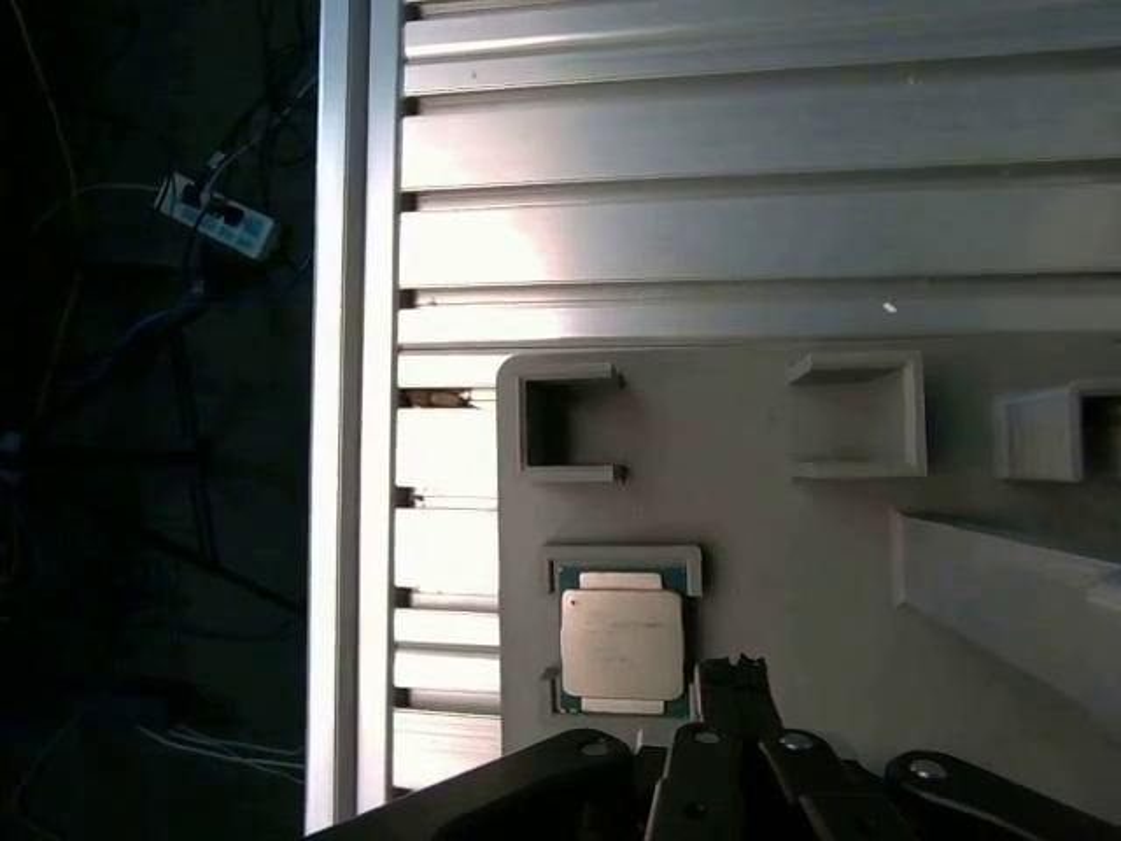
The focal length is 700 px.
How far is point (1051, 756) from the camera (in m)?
0.215
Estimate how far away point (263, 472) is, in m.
1.165
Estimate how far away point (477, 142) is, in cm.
26.4
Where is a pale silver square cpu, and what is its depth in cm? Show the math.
Pixel: (620, 635)
Opposite edges: (561, 651), (683, 651)
Size in pixels = 683 - 561 = 122 px
Actual size ~ 4.1 cm
Distance = focal length * actual size / size in pixels = 700 * 4.1 / 122 = 23.5 cm
